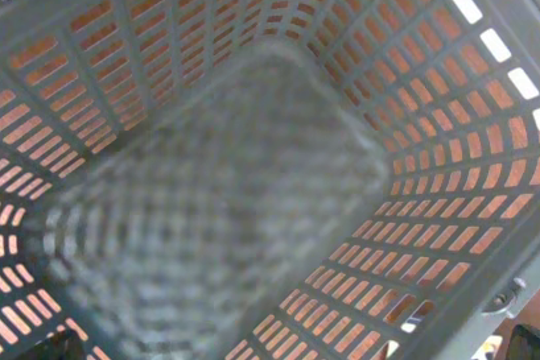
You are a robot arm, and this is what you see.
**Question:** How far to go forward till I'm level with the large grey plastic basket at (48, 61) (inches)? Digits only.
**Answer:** 7.2

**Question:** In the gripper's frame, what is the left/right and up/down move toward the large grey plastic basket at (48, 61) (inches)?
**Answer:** left by 5.7, then up by 1.4

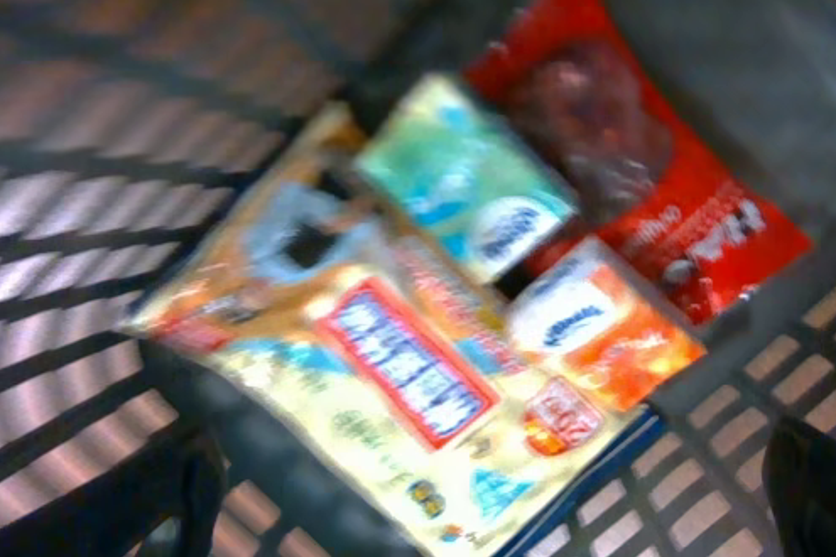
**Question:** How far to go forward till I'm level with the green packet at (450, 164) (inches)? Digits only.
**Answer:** 5.7

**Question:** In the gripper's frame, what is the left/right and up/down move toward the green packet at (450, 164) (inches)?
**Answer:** left by 0.7, then up by 0.3

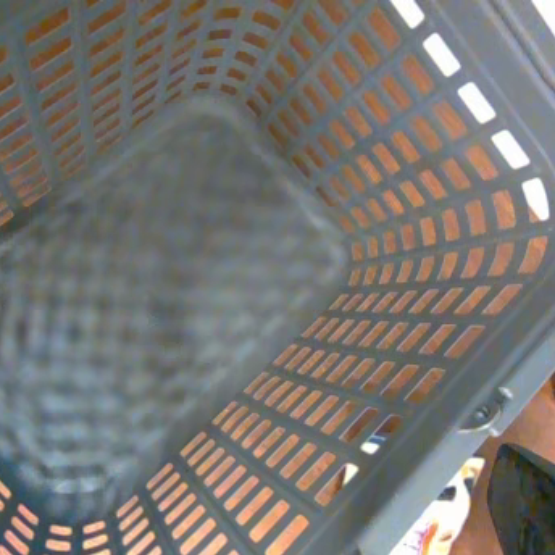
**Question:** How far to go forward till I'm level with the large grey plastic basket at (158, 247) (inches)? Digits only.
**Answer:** 14.1

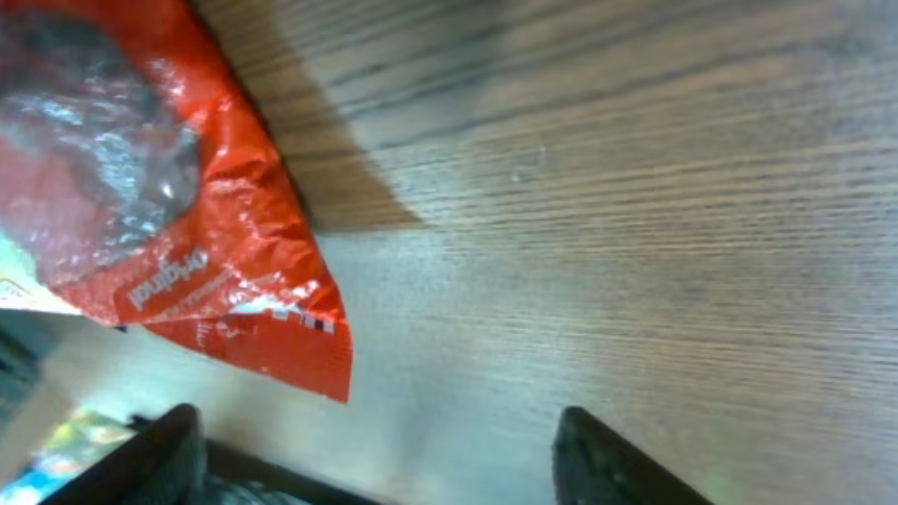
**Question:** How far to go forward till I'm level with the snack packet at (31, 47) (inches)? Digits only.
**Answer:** 2.5

